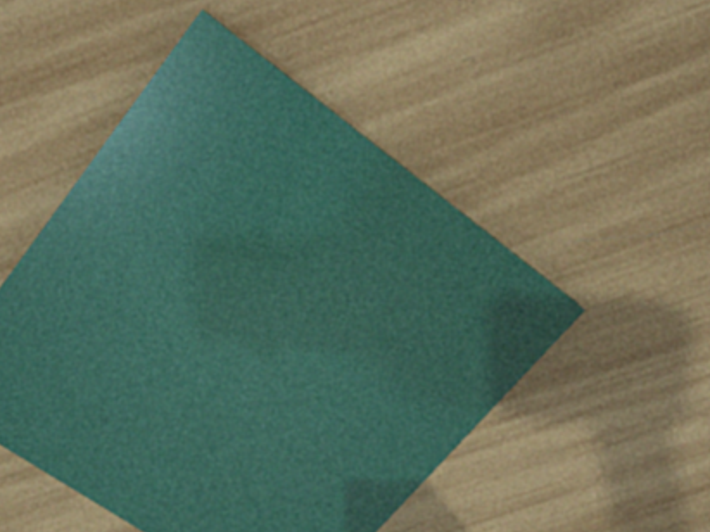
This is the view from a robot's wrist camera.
Question: Is it the case that the spot at (531, 33) is closer to the camera than the spot at (532, 451)?
(1) No (2) Yes
Answer: (2)

Question: The spot at (107, 285) is how far from the camera?
(1) 175 mm (2) 718 mm (3) 354 mm (4) 86 mm
Answer: (1)

Question: Give me the range from the camera to the tile seen at (249, 322).
(1) 336 mm (2) 181 mm (3) 98 mm (4) 622 mm
Answer: (2)

